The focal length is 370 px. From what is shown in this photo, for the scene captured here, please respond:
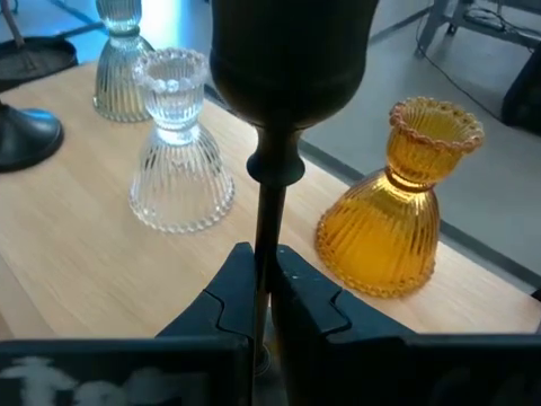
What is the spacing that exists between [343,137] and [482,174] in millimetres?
692

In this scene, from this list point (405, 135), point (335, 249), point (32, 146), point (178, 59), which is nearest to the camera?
point (405, 135)

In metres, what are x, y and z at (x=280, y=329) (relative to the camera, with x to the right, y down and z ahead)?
(0.002, 0.030, 0.088)

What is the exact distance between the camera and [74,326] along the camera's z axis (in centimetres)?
17.0

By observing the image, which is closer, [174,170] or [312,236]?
[174,170]

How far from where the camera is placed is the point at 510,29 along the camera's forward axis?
2429 millimetres

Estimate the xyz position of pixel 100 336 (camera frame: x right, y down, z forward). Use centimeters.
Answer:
(-8.2, 6.5, 16.9)

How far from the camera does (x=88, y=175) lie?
0.786ft

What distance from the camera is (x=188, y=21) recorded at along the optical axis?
2.813 meters

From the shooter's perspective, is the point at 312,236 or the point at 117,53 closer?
the point at 312,236

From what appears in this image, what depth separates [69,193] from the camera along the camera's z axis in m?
0.227

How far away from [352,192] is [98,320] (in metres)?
0.151

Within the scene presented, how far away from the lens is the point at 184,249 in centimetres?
20.9

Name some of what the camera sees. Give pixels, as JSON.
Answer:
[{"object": "ribbed amber glass holder", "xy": [405, 203]}]

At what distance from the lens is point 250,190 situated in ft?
0.815

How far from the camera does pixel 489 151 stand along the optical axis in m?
2.018

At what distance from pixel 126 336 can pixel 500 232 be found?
70.39 inches

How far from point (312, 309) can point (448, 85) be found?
2.751 m
